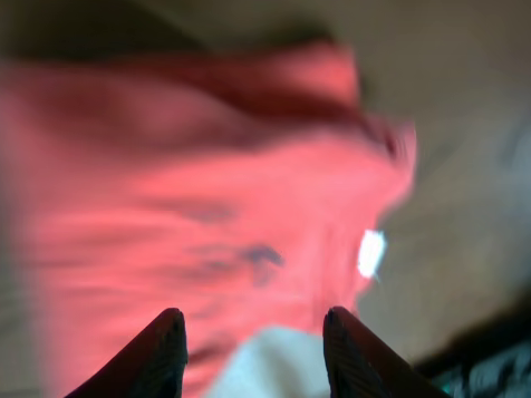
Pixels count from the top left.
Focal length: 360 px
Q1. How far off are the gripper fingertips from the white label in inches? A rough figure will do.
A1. about 8 in

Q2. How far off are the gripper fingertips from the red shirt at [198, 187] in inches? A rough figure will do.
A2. about 5 in

